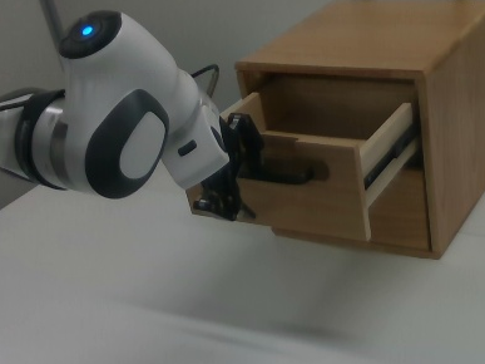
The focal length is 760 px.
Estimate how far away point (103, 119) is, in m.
0.74
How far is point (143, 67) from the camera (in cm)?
75.9
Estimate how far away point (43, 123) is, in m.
0.76
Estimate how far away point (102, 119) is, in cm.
73.8
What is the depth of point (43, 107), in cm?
77.4
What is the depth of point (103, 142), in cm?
73.5
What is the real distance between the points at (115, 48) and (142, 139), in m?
0.09
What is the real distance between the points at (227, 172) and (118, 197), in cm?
19.4
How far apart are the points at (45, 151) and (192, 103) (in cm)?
16.3
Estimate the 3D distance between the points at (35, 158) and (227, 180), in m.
0.25
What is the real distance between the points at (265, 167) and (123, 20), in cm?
33.1
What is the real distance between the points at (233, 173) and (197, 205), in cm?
6.0
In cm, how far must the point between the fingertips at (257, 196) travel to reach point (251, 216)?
3.4
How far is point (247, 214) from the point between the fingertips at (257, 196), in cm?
3.8
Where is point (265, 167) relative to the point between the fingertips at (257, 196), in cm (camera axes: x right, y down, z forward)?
1.1, -3.9, -0.7
